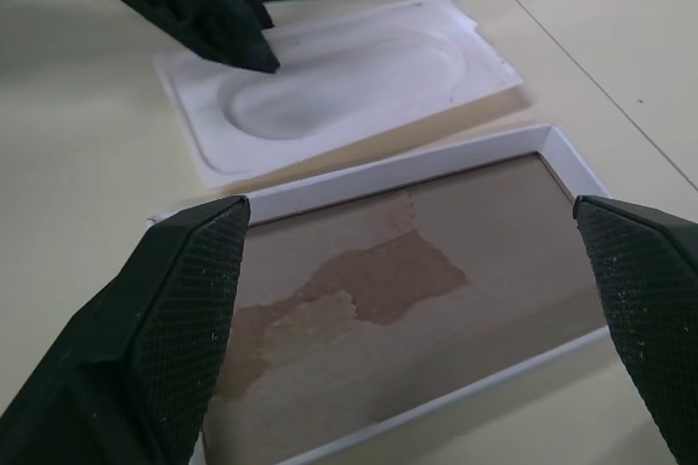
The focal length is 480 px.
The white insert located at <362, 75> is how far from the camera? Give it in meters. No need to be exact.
0.26 meters.

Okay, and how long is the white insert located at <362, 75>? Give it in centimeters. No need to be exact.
17 centimeters.

